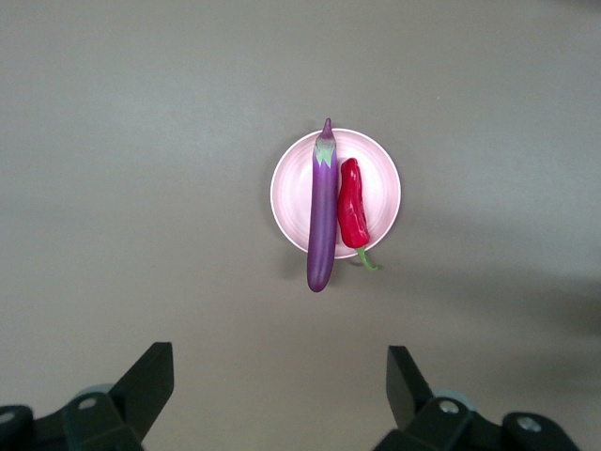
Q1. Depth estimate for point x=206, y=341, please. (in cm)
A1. 62.3

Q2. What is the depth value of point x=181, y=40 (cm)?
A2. 54.6

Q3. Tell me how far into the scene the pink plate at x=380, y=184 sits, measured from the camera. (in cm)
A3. 56.7

